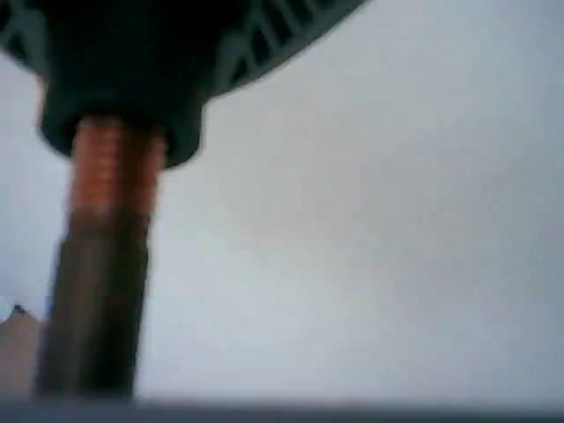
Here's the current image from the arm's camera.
Query: If I'm looking through this camera, how far away is pixel (452, 354), in mm? Answer in a sentence.
Result: The depth is 272 mm.
Query: Checking: how far is pixel (505, 367) from pixel (452, 354), in mm? Answer in a sentence.
Result: They're about 36 mm apart.
Query: Camera distance of pixel (505, 367), in mm? Answer in a sentence.
Result: It's about 269 mm away.
